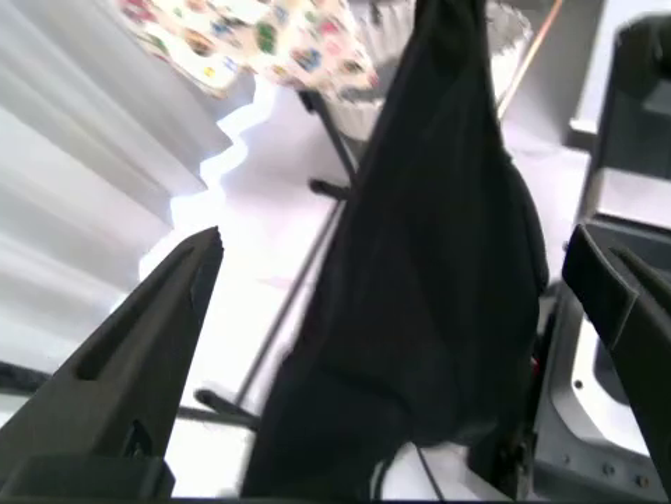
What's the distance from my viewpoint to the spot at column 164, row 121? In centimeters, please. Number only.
137.6

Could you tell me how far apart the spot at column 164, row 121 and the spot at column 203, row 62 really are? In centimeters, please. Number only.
61.5

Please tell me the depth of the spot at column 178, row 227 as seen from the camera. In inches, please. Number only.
59.8

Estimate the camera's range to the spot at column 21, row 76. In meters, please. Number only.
1.015

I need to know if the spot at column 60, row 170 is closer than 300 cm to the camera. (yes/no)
Yes

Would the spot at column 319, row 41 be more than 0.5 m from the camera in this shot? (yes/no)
Yes

